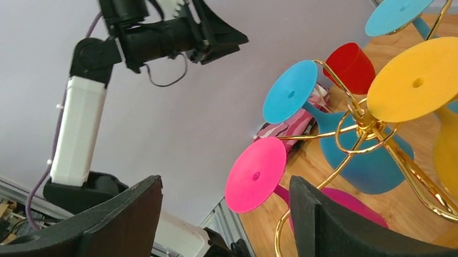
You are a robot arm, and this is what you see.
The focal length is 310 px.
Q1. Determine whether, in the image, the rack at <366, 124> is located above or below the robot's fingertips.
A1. In the image, the rack at <366, 124> is above the robot's fingertips.

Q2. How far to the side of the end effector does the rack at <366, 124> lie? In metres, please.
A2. Just about 0.104 m right.

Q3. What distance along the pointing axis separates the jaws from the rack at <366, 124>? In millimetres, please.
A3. 79 mm.

